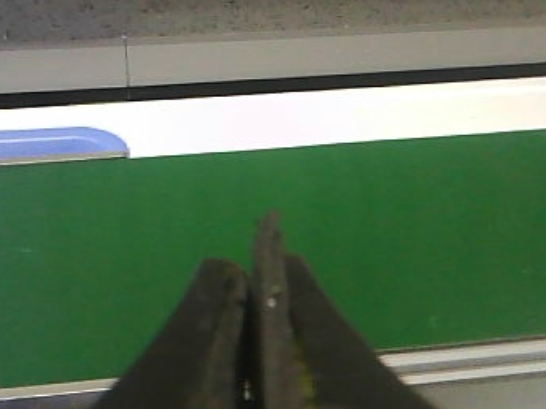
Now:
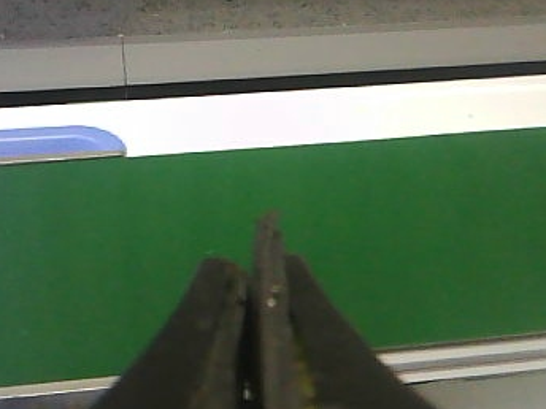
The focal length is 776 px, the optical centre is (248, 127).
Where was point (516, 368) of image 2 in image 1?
[518, 370]
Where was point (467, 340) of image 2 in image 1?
[469, 341]
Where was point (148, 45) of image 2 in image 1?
[151, 46]
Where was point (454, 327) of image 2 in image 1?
[457, 329]
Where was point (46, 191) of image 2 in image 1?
[50, 192]
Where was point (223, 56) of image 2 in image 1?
[225, 57]
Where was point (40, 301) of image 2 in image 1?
[43, 303]
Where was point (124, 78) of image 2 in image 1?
[127, 79]
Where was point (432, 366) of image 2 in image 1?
[431, 369]
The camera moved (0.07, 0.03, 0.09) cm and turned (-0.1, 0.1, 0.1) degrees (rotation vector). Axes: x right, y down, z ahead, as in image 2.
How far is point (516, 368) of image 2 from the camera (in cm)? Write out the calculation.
In image 1: (518, 370)
Lens distortion: small
With the camera's turn undone = (518, 370) rotated by (0.1, -0.1, -0.1) degrees = (517, 368)
Parallax in x = 517 - 516 = 1 px, too small to triangulate
Depth ≈ 34.1 cm
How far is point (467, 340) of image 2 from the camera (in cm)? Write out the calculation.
In image 1: (469, 341)
Lens distortion: small
With the camera's turn undone = (469, 341) rotated by (0.1, -0.1, -0.1) degrees = (468, 339)
Parallax in x = 468 - 467 = 1 px, too small to triangulate
Depth ≈ 33.0 cm
